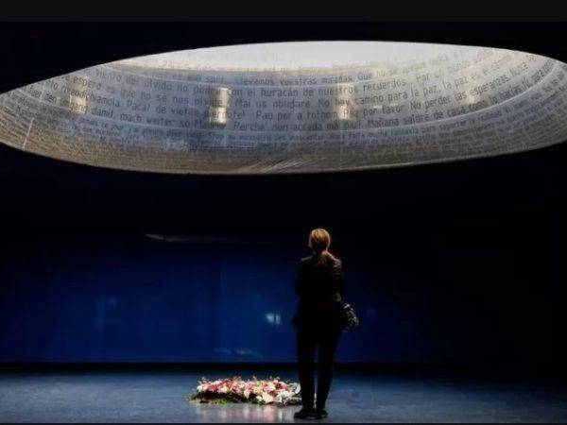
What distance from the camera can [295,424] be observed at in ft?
21.5

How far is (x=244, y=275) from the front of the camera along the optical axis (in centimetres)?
1473

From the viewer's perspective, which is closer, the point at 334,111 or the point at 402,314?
the point at 334,111

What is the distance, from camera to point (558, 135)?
943 centimetres

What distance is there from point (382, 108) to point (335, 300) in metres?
4.84

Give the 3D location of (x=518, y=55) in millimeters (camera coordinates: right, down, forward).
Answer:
(2897, -1941, 9447)

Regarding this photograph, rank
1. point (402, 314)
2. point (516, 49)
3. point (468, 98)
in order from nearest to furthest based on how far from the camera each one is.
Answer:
point (516, 49) → point (468, 98) → point (402, 314)

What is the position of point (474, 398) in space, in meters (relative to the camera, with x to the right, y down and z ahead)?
(2.30, 2.23, 9.20)

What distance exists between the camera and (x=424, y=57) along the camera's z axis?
1026 cm

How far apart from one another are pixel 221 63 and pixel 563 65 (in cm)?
459

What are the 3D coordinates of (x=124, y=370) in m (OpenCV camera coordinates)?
(-2.76, 2.74, 13.40)

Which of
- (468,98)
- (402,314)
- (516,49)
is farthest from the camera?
(402,314)

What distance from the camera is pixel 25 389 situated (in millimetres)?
10246

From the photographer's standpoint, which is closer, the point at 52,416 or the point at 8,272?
the point at 52,416

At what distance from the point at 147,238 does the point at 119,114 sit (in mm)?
4484

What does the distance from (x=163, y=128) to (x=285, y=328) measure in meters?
5.22

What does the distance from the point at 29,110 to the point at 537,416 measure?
6959 millimetres

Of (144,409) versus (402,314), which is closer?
(144,409)

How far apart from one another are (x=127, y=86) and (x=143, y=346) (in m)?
5.88

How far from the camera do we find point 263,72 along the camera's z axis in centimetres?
1085

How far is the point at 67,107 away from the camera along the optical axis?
400 inches

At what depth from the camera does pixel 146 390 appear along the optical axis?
10.1 meters

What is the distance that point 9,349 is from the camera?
569 inches
